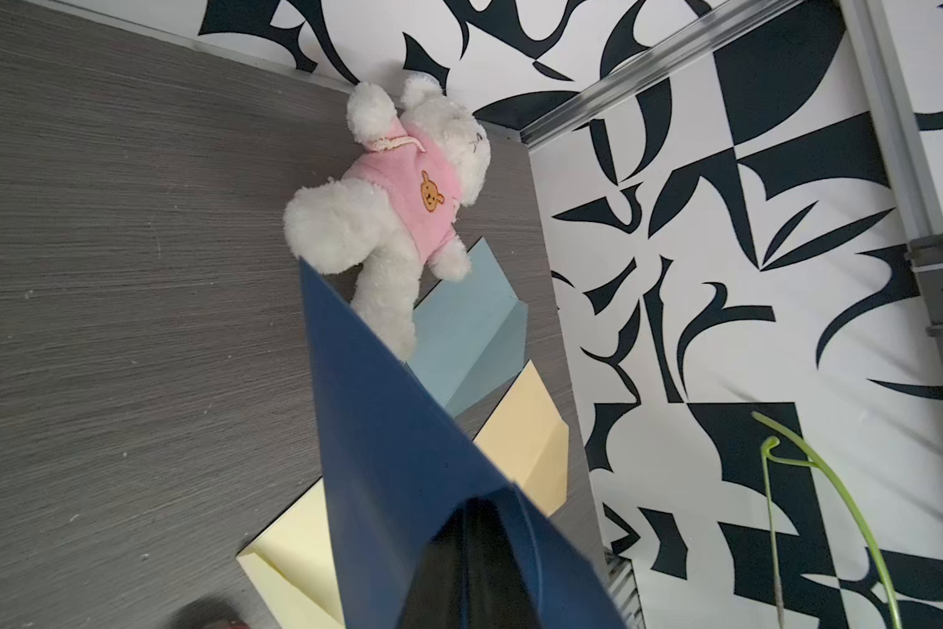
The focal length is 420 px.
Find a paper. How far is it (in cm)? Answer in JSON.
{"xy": [471, 316], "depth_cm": 57.6}
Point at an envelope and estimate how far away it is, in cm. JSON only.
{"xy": [284, 560], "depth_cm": 36.6}
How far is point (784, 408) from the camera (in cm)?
55.1
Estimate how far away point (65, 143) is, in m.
0.320
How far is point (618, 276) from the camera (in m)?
0.704
